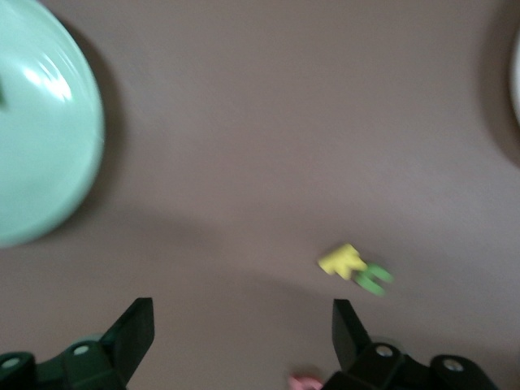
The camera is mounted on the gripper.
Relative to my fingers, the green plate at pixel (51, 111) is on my left.
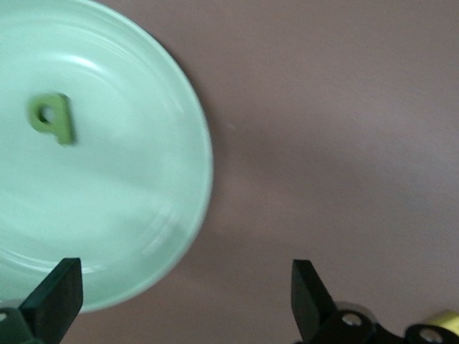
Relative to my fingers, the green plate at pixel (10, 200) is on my left.
